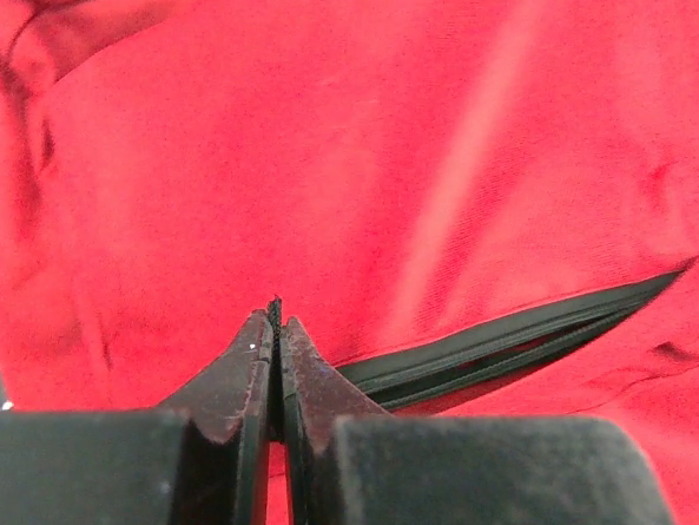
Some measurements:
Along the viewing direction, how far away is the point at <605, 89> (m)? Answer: It's roughly 0.213m from the lens.
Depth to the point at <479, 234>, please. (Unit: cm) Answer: Around 20.1cm.
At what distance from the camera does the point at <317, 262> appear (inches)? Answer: Estimated at 7.7in.
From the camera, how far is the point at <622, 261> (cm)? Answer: Around 20.6cm.
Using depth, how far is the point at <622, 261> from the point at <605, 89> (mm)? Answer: Looks like 68mm.
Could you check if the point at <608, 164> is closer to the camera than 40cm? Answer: yes
